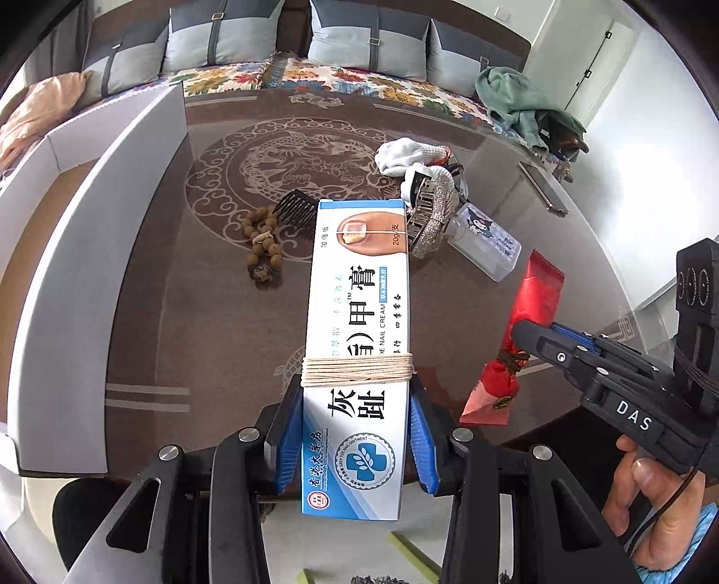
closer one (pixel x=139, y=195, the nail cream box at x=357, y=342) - The nail cream box at x=357, y=342.
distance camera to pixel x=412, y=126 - 45.8 cm.
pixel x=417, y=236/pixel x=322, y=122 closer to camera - Pixel x=417, y=236.
